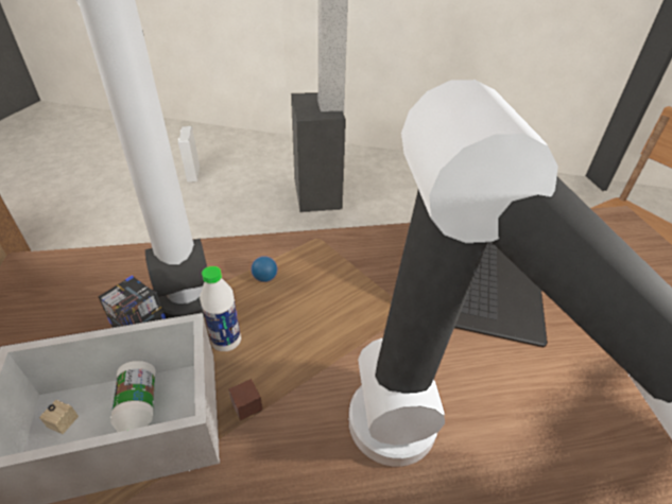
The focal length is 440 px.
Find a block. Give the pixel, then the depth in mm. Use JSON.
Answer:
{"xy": [59, 417], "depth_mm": 683}

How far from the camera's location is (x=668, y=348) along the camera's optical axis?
0.385 meters

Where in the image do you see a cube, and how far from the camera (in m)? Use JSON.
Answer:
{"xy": [245, 399], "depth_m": 0.709}

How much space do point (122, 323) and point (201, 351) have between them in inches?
6.96

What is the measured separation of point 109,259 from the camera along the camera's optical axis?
1016mm

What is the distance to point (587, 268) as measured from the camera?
0.381 metres

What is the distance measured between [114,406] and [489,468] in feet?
1.913

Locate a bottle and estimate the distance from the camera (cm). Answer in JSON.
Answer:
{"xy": [219, 311], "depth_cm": 75.8}

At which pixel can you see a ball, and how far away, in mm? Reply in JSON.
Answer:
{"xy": [263, 268], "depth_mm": 932}

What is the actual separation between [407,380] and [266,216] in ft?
6.495

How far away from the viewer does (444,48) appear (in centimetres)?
262.0

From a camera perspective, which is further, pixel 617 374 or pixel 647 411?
pixel 617 374

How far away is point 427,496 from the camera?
0.642 metres

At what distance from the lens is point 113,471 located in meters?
0.612

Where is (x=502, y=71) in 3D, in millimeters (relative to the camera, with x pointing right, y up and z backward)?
(985, 1067, -2620)

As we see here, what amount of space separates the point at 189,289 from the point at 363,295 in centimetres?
35.5

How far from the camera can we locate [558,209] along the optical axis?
37.8 centimetres

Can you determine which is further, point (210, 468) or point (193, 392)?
point (193, 392)

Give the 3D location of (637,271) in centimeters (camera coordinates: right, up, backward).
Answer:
(26.2, -1.7, -38.4)

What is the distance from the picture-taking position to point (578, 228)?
14.90 inches
